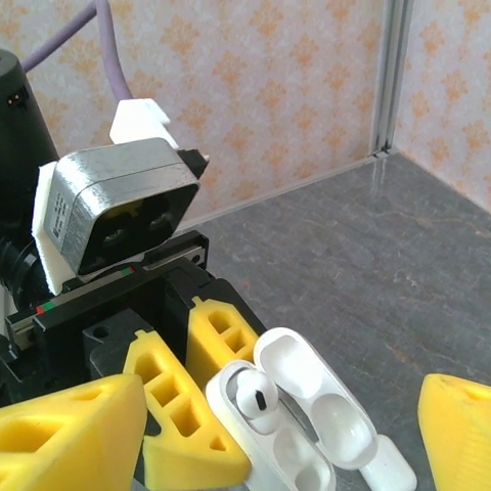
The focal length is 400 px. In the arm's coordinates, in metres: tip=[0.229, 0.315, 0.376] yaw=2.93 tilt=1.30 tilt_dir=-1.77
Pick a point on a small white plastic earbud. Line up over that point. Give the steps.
Small white plastic earbud: at (258, 396)
Spot straight below the gripper: (292, 483)
Error right in the picture ≈ -0.011 m
Error up in the picture ≈ 0.022 m
Picture right, in the arm's axes = (cos(yaw), sin(yaw)) = (cos(2.93), sin(2.93)) = (-0.978, 0.210)
Picture up, in the arm's axes = (-sin(yaw), cos(yaw)) = (-0.210, -0.978)
Move = error right × picture right + error up × picture up = -0.011 × (-0.978, 0.210) + 0.022 × (-0.210, -0.978) = (0.006, -0.024) m
New position = tip + move = (0.229, 0.315) + (0.006, -0.024) = (0.235, 0.291) m
Length of the move = √(0.006² + (-0.024)²) = 0.025 m
Lined up to begin with (within 0.02 m)? 0.025 ≥ 0.02, so no
